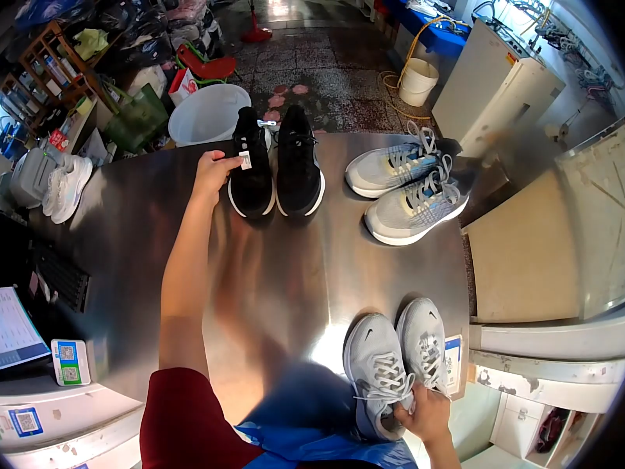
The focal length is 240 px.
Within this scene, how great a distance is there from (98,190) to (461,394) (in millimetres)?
1290

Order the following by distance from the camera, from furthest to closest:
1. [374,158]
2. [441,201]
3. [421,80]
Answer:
[421,80] > [374,158] > [441,201]

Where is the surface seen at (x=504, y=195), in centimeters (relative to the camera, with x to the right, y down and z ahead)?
(140.9, -25.9, 131.6)

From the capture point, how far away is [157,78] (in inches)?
43.40

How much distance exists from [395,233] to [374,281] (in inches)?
51.77

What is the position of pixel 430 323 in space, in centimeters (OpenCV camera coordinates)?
(23.1, 17.3, 40.6)

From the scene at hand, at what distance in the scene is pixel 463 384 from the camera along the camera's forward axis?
41.0 centimetres

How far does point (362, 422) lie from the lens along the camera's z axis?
354mm

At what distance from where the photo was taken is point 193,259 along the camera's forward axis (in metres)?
0.35

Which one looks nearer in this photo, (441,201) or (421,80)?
(441,201)

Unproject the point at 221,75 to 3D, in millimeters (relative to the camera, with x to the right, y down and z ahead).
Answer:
(-732, -1323, 1571)

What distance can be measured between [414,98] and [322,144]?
1.02 meters

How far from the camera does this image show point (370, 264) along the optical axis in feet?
5.86

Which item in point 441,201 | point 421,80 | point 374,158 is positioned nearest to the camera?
point 441,201

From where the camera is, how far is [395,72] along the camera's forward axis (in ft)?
6.84

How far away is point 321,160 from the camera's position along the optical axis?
1.71m

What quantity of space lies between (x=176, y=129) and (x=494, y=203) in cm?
223.1

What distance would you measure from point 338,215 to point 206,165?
4.659 feet

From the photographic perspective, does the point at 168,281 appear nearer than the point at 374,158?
Yes

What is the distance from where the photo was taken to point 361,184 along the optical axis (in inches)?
19.69

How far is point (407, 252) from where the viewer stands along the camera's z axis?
173.7 centimetres

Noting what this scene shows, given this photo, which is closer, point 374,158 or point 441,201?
point 441,201

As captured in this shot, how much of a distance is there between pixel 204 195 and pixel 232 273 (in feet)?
0.79
